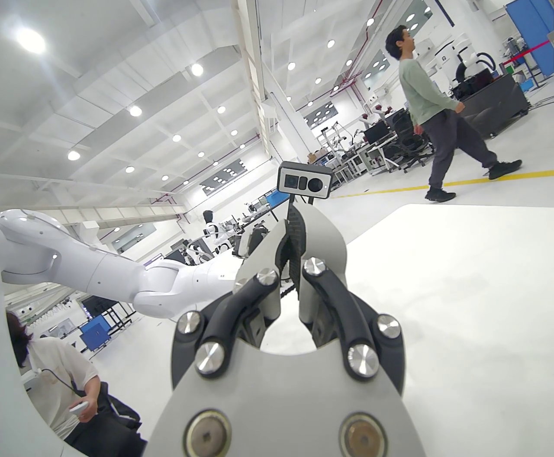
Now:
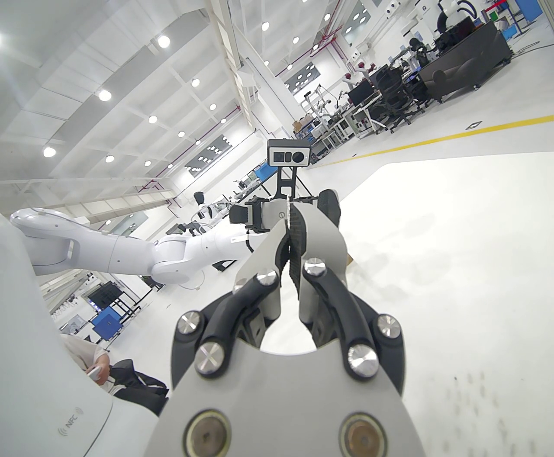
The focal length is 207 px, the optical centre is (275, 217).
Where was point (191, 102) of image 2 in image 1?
[215, 126]
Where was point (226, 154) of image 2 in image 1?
[240, 177]
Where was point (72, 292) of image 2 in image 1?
[66, 295]
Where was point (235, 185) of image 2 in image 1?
[245, 208]
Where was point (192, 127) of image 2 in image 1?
[212, 149]
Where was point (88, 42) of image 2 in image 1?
[127, 61]
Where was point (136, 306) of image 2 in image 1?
[128, 319]
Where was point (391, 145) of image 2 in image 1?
[404, 185]
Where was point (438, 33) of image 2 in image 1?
[456, 83]
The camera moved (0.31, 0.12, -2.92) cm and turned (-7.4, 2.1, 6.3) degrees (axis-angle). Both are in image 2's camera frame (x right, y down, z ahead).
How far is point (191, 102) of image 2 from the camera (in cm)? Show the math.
In image 1: (215, 126)
Lens distortion: small
Corrected for the turn = (215, 126) rotated by (7.4, -2.1, -6.3) degrees = (190, 99)
Parallax in y = 99 − 102 = -3 px, too small to triangulate
Depth ≈ 463.3 cm
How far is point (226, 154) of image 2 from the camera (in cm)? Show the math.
In image 1: (240, 177)
Lens distortion: small
Corrected for the turn = (240, 177) rotated by (7.4, -2.1, -6.3) degrees = (225, 153)
Parallax in x = 225 − 226 = -1 px, too small to triangulate
Depth ≈ 572.0 cm
